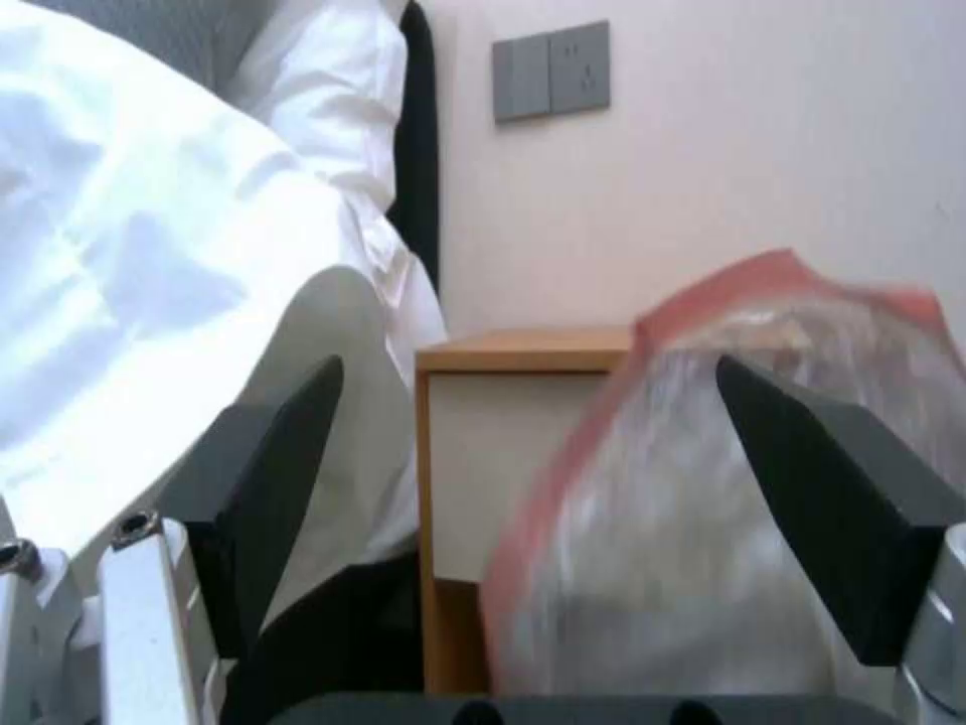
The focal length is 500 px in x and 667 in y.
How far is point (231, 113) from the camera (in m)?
0.214
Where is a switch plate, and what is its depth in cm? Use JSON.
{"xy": [579, 48], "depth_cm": 71.3}
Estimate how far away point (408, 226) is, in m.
0.739
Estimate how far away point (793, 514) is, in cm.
9.6
